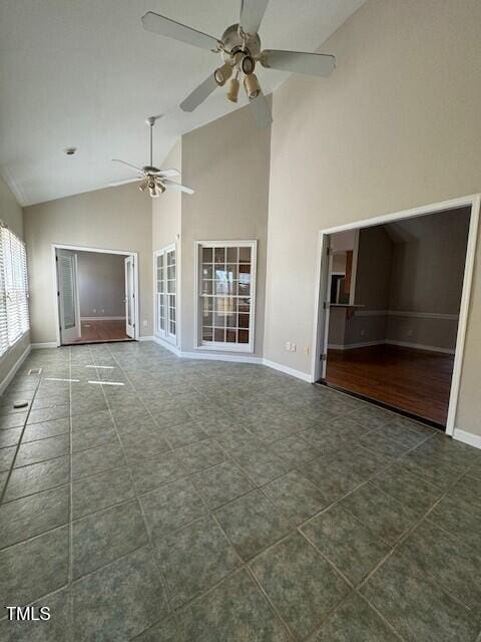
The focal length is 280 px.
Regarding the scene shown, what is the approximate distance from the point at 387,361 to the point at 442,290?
259 centimetres

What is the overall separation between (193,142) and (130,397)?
429 cm

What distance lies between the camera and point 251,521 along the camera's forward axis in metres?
1.56

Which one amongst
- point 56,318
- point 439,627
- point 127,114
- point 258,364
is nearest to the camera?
point 439,627

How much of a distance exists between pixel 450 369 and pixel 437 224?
347 cm

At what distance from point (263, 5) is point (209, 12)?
1.44m

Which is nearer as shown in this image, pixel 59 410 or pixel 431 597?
pixel 431 597

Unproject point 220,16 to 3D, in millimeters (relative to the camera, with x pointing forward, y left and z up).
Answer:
(2641, 187, 2913)

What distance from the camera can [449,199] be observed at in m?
2.42

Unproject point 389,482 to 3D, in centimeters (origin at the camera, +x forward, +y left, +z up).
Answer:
(191, -103, -112)

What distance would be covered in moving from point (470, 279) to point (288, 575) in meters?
2.57

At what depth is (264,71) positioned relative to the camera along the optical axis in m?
3.87

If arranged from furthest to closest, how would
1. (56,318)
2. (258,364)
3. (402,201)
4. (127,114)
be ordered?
(56,318), (258,364), (127,114), (402,201)

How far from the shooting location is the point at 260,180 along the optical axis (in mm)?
4535

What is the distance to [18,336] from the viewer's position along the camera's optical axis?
440cm

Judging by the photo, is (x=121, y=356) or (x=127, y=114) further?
(x=121, y=356)

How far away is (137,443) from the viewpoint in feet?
7.62

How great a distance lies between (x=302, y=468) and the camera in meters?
2.03

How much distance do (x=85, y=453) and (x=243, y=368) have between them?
8.79 ft

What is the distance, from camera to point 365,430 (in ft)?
8.59

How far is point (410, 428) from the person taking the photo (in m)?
2.67

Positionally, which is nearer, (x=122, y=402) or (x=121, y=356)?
(x=122, y=402)

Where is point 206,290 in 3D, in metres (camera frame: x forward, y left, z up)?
(5.06, 0.62, 0.56)
